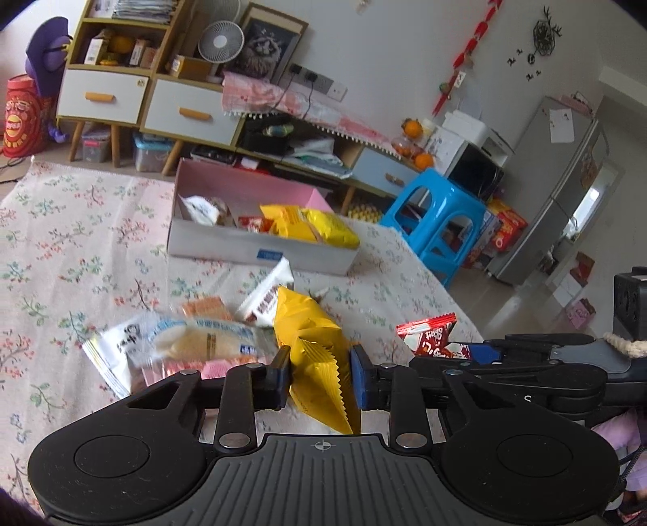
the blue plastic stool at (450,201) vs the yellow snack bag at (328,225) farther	The blue plastic stool
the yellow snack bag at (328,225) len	8.0 cm
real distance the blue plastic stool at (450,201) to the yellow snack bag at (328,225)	93.3 cm
